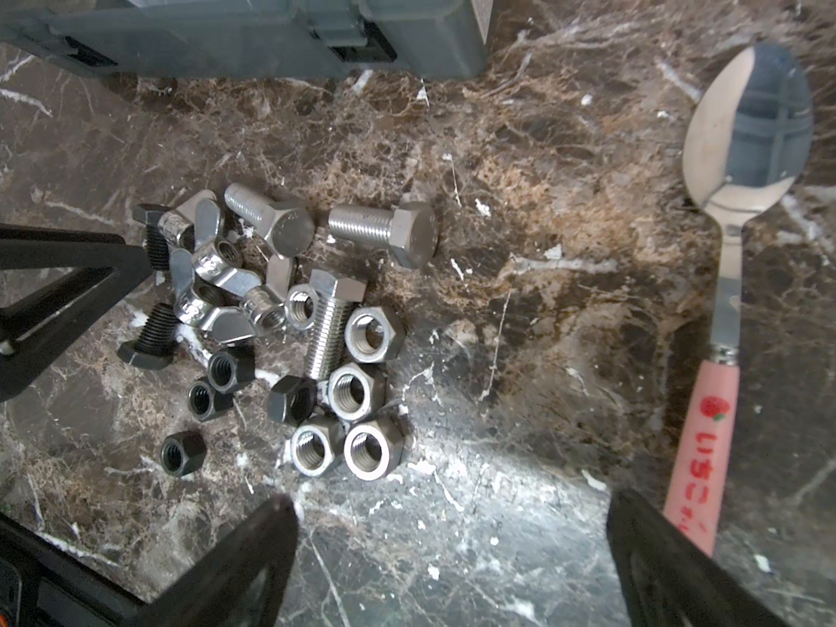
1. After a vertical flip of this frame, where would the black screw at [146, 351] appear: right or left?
left
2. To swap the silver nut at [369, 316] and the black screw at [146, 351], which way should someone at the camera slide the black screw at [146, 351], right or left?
right
